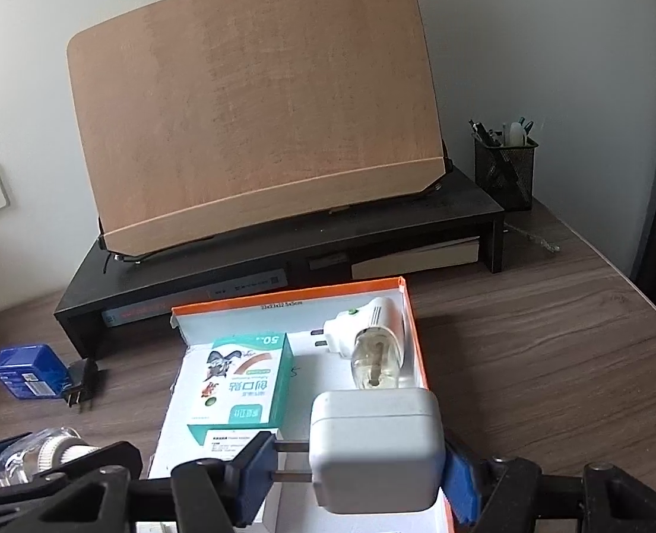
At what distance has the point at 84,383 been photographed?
0.396m

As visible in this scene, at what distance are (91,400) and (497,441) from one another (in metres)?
0.390

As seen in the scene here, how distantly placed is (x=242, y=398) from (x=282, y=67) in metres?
0.328

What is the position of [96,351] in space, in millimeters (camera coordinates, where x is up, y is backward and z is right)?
(-91, -465, -275)

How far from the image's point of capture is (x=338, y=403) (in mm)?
118

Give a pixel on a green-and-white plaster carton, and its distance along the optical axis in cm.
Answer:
(243, 387), 33.4 cm

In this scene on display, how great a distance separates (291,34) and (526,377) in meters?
0.403

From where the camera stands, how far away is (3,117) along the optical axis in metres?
0.492

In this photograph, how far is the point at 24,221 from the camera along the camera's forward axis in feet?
1.877

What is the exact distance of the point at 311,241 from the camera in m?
0.428

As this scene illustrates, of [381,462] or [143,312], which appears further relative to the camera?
[143,312]

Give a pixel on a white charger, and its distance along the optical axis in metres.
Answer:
(377, 453), 0.105 metres

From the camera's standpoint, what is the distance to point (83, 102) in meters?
0.418

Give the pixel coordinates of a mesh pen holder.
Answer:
[504,167]

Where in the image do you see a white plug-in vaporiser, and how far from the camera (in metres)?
[368, 345], 0.342 metres

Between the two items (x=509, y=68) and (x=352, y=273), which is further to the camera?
(x=509, y=68)

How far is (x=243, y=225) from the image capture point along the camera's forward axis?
0.460m

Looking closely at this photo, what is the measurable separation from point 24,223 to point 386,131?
549 mm

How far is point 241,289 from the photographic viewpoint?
500 millimetres

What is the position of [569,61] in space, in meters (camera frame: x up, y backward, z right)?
(0.331, -0.556, 0.357)

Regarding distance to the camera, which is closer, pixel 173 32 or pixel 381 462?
pixel 381 462
